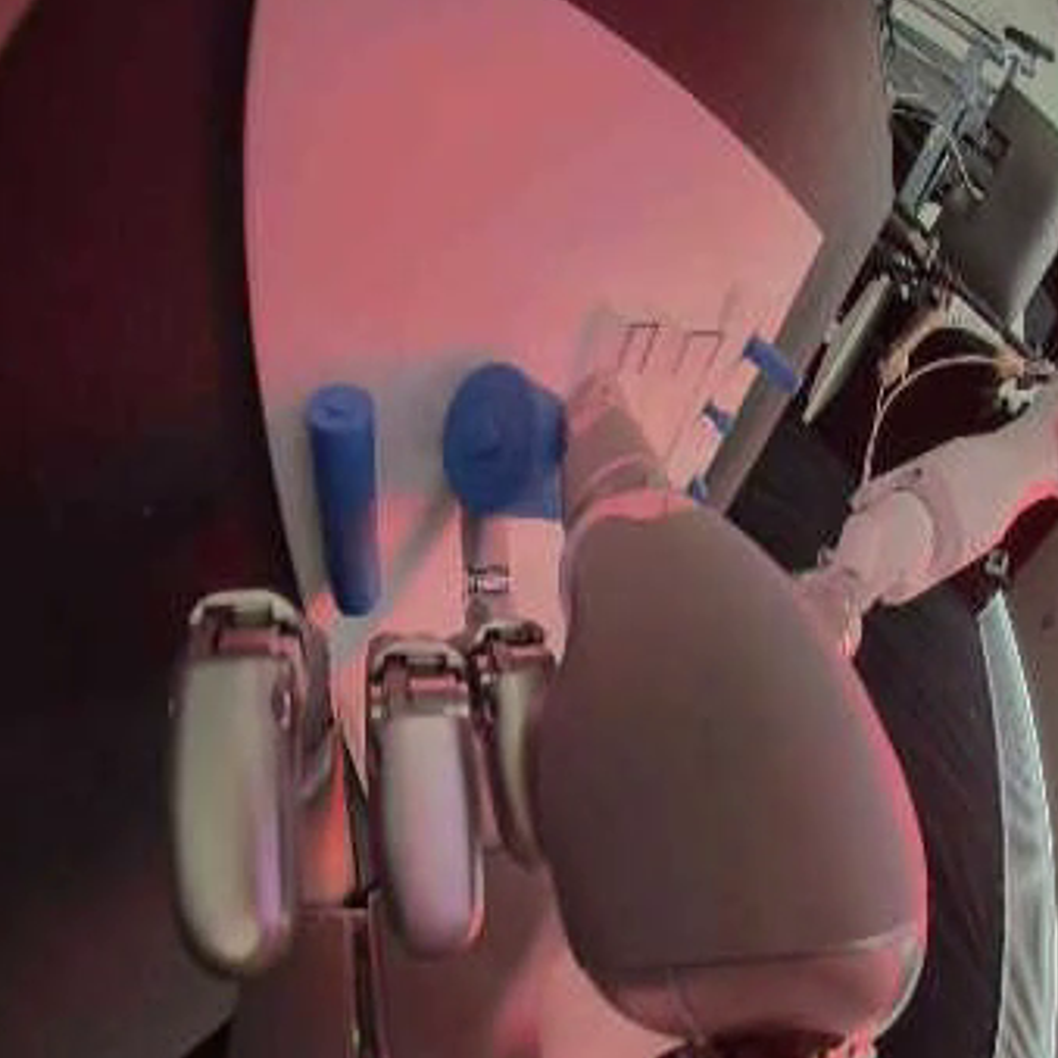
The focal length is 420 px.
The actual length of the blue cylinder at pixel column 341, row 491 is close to 47 millimeters.
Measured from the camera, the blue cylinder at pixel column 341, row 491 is 77 millimeters away.
